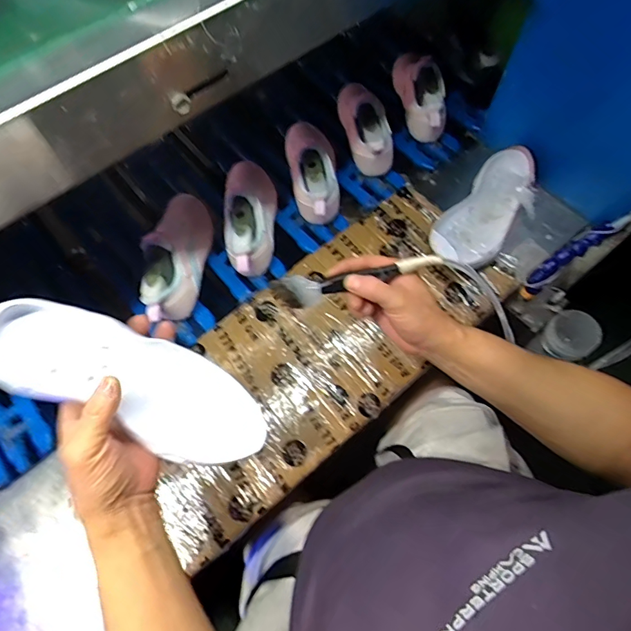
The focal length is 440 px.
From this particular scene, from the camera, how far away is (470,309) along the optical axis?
64.4 cm

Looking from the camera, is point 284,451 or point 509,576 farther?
point 284,451

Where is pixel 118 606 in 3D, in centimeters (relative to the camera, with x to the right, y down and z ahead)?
(-15.1, 22.3, 33.4)

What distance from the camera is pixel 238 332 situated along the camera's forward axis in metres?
0.626

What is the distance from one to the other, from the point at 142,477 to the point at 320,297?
0.774ft

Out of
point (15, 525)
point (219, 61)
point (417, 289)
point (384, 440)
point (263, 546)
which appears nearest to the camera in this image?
point (219, 61)

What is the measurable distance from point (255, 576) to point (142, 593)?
0.293m

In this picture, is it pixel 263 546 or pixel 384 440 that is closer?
pixel 263 546

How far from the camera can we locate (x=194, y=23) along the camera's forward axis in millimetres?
340

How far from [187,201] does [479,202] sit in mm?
476

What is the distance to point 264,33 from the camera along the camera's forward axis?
0.386 metres

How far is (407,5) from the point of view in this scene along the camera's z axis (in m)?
0.797

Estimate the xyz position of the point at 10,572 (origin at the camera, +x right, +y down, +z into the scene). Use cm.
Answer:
(-36.2, 30.4, 51.9)

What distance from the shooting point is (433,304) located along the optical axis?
1.474 ft

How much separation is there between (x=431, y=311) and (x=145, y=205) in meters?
0.580

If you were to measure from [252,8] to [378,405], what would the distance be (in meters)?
0.461

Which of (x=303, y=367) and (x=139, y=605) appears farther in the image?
(x=303, y=367)

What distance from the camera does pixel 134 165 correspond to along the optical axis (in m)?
0.776

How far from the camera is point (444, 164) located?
821 millimetres

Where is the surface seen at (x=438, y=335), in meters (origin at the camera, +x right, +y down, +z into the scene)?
(0.126, 0.021, 0.450)

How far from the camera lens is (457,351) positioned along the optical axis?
1.483 feet

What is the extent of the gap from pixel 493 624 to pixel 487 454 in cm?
41.6

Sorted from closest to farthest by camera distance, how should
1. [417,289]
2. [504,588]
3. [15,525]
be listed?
[504,588] → [417,289] → [15,525]
